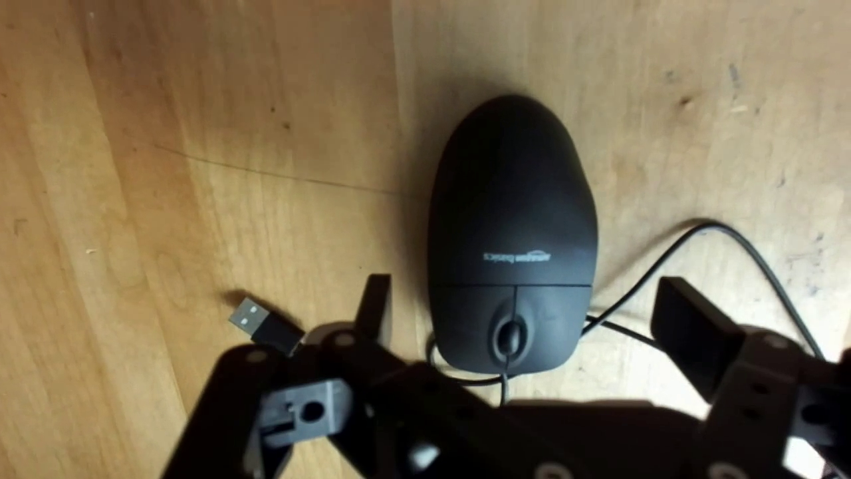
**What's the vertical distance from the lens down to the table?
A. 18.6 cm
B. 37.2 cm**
A. 18.6 cm

